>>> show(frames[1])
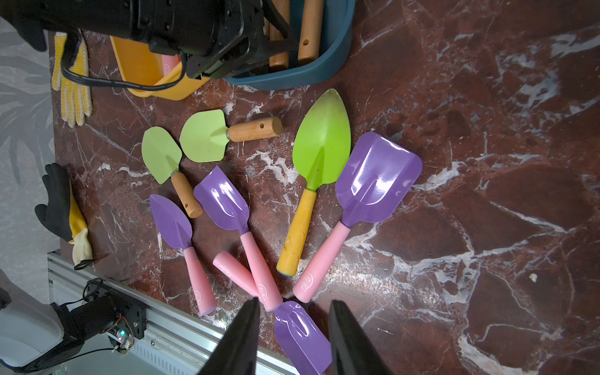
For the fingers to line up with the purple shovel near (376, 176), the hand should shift 9 cm right.
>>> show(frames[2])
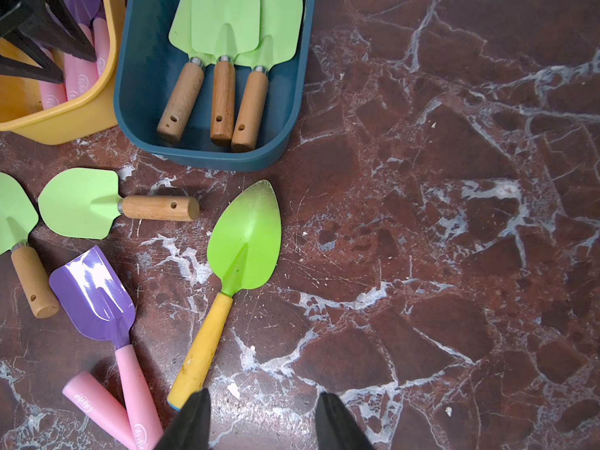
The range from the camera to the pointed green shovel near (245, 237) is 28 cm.
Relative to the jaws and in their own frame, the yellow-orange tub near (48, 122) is 21 cm left, 7 cm up and 22 cm forward.
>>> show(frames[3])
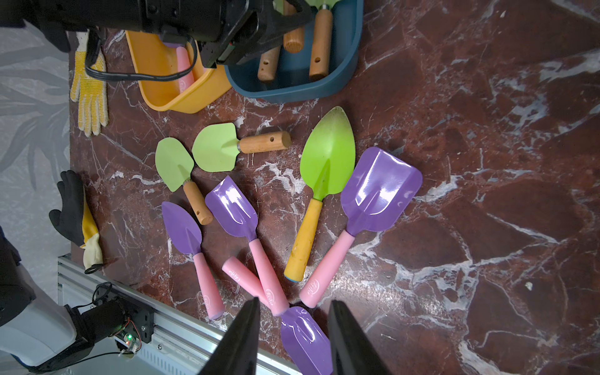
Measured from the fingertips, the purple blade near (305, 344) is 25 cm away.
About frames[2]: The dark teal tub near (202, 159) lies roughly 20 cm from the fingertips.
